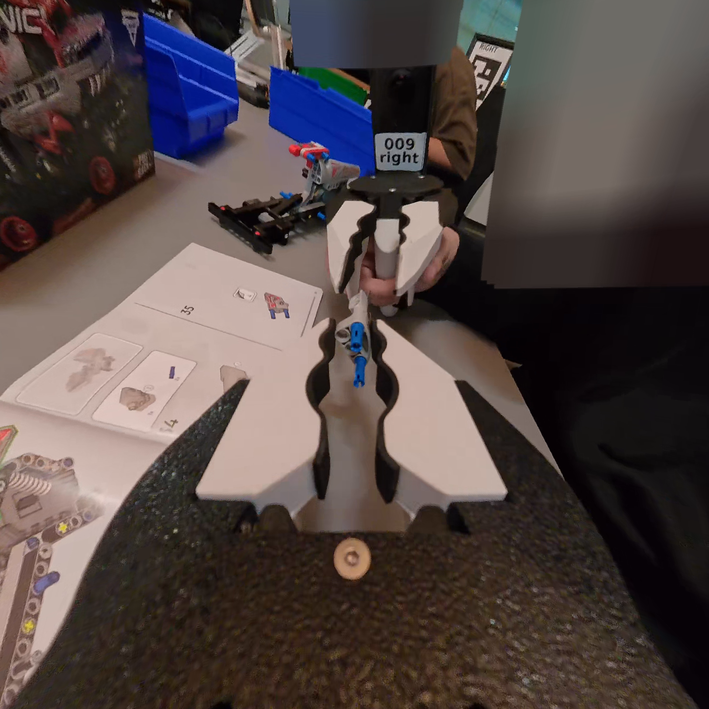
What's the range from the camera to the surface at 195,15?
About 283.8 cm from the camera.

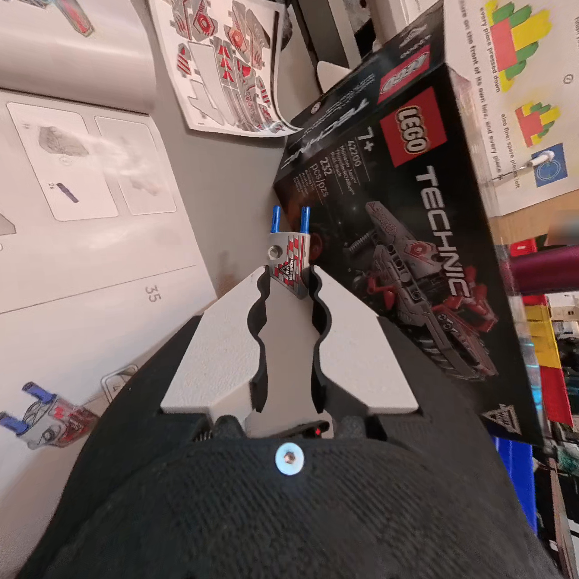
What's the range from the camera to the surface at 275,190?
About 22.4 cm from the camera.

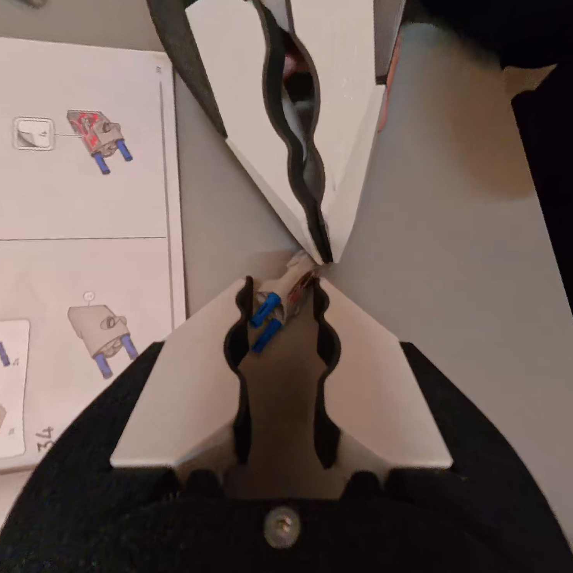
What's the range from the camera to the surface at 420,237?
About 18.6 cm from the camera.

